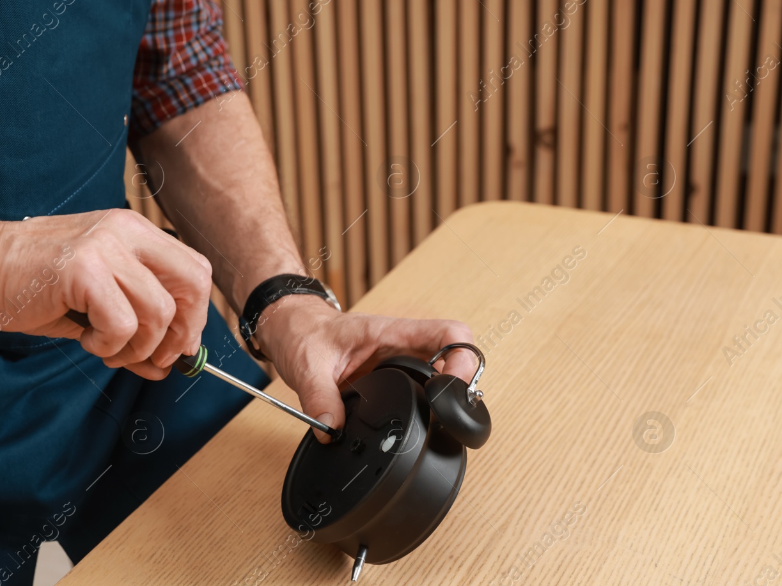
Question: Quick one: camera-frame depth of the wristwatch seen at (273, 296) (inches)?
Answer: 36.8 in.

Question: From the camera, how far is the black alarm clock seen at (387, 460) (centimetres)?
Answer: 71.1 cm.

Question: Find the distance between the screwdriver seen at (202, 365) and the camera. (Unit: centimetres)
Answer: 79.4 cm.

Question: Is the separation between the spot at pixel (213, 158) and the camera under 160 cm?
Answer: Yes.

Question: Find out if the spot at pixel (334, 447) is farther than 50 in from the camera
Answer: No.

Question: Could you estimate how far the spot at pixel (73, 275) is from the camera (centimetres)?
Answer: 70.4 cm.

